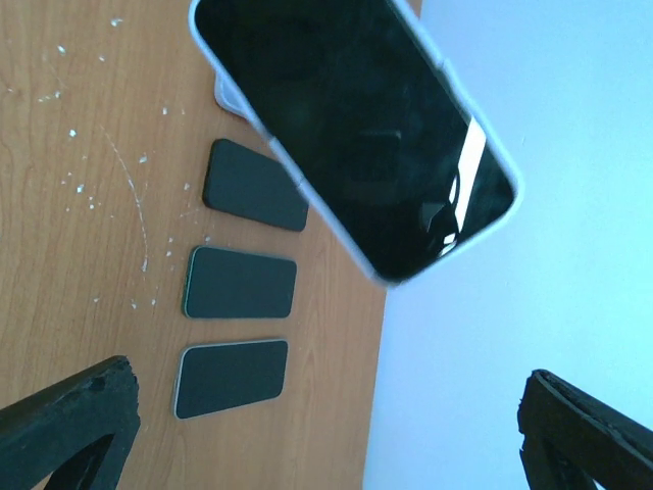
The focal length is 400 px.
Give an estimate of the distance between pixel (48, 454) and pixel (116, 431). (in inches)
Pixel (48, 454) and pixel (116, 431) sit about 0.9 inches from each other.
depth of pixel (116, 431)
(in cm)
The range from the camera to pixel (116, 431) is 9.2 centimetres.
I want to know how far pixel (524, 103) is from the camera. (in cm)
Relative to the camera, pixel (524, 103) sits at a depth of 59.7 centimetres.
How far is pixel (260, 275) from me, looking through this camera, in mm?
From where the picture was taken, pixel (260, 275) is about 447 millimetres away.
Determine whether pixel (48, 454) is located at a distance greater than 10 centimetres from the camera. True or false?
False
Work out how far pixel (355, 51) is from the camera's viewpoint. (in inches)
Along the camera's viewing axis, pixel (355, 51) is 6.3 inches out.
